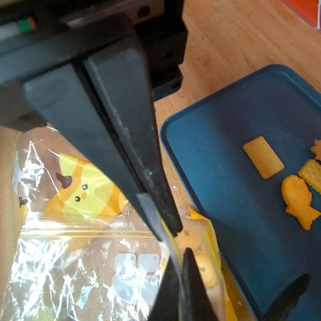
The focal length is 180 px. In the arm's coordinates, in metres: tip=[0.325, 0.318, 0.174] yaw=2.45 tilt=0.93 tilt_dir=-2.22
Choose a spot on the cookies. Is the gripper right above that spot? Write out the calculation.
Cookies: at (319, 177)
Spot straight below the gripper: (189, 255)
Offset right in the picture ≈ 0.180 m
Offset up in the picture ≈ 0.091 m
Picture right, in the arm's axes = (cos(yaw), sin(yaw)) = (cos(2.45), sin(2.45)) = (-0.770, 0.638)
Picture up, in the arm's axes = (-sin(yaw), cos(yaw)) = (-0.638, -0.770)
Move = offset right * picture right + offset up * picture up = 0.180 * (-0.770, 0.638) + 0.091 * (-0.638, -0.770) = (-0.197, 0.045) m
Goal = tip + move = (0.325, 0.318) + (-0.197, 0.045) = (0.128, 0.363) m
Length of the move = sqrt((-0.197)^2 + 0.045^2) = 0.202 m
Lined up (within 0.02 m)? 0.202 >= 0.02, so no
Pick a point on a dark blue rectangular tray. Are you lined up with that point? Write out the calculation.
Dark blue rectangular tray: at (222, 166)
Spot straight below the gripper: (189, 255)
Offset right in the picture ≈ 0.052 m
Offset up in the picture ≈ 0.113 m
Picture right, in the arm's axes = (cos(yaw), sin(yaw)) = (cos(2.45), sin(2.45)) = (-0.770, 0.638)
Picture up, in the arm's axes = (-sin(yaw), cos(yaw)) = (-0.638, -0.770)
Move = offset right * picture right + offset up * picture up = 0.052 * (-0.770, 0.638) + 0.113 * (-0.638, -0.770) = (-0.112, -0.054) m
Goal = tip + move = (0.325, 0.318) + (-0.112, -0.054) = (0.213, 0.264) m
Length of the move = sqrt((-0.112)^2 + (-0.054)^2) = 0.124 m
Lined up (within 0.02 m)? 0.124 >= 0.02, so no
